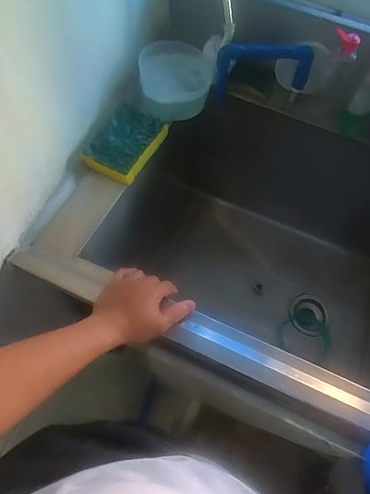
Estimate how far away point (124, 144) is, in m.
0.601
